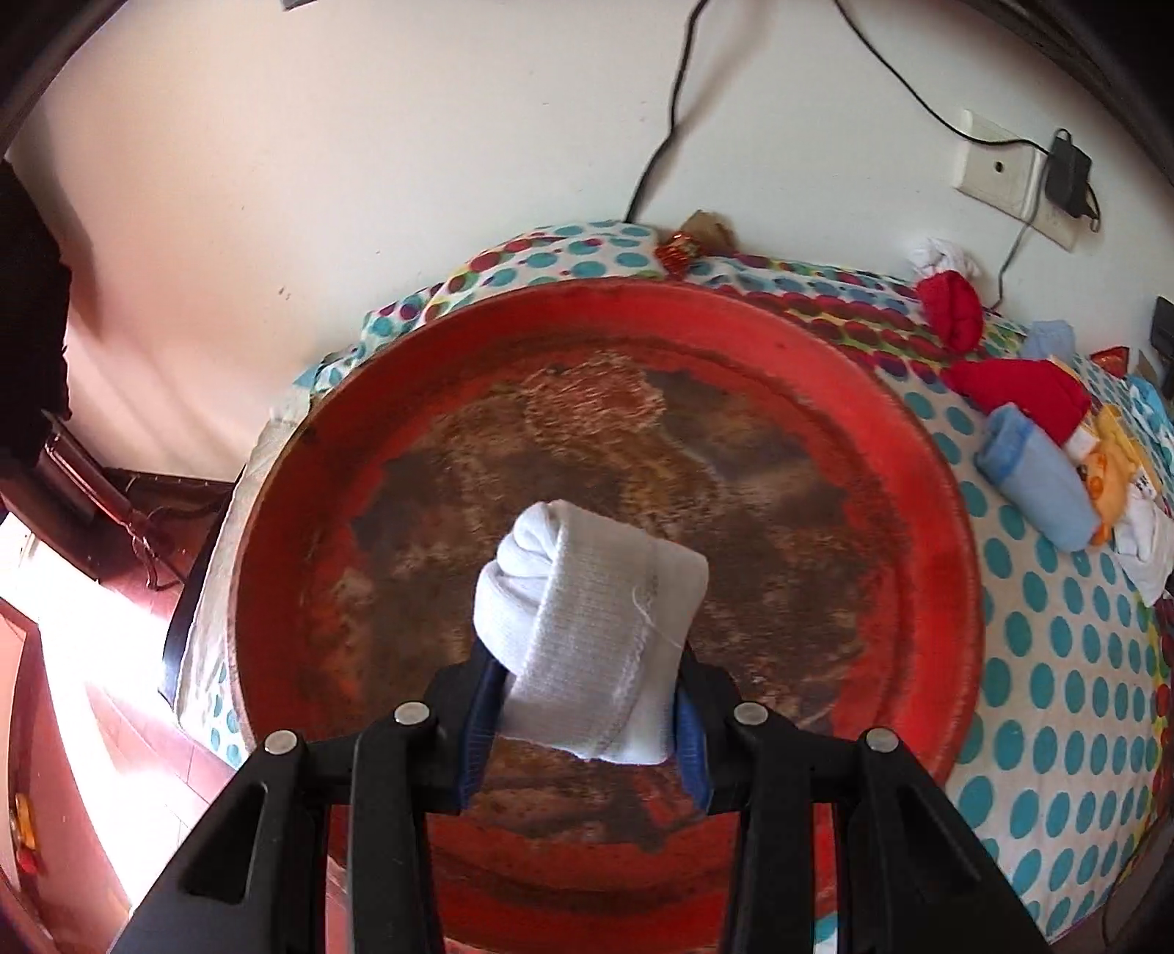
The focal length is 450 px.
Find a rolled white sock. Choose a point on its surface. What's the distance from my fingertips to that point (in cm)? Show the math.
Where the fingertips would meet: pixel (578, 625), depth: about 13.1 cm
Rolled white sock: pixel (588, 624), depth: about 8.9 cm
Ahead = object depth - fingertip depth = 8.9 - 13.1 = -4.2 cm
Right of the fingertips: about 0.2 cm
Down from the fingertips: about -1.1 cm
Distance = sqrt(ahead^2 + right^2 + down^2) = sqrt((-4.2)^2 + 0.2^2 + (-1.1)^2) = 4.3 cm
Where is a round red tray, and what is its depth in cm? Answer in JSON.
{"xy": [910, 470], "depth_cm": 16.9}
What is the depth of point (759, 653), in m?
0.159
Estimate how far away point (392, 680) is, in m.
0.167
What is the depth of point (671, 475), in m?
0.210
